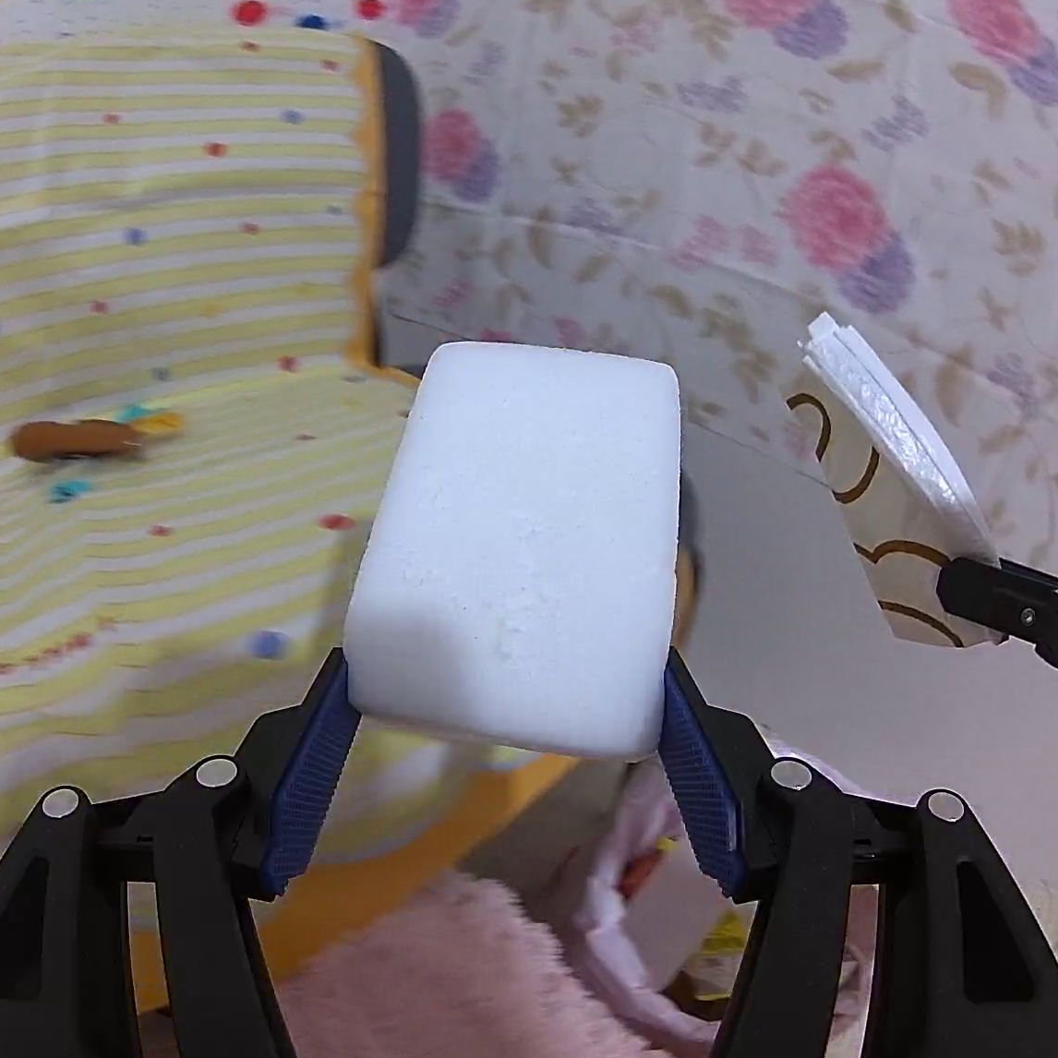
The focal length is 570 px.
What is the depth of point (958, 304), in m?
0.387
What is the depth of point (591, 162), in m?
0.558
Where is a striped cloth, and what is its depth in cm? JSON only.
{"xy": [124, 641], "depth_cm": 19.5}
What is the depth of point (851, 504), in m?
0.167
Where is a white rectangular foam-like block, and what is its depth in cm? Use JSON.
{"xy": [513, 595], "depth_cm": 11.1}
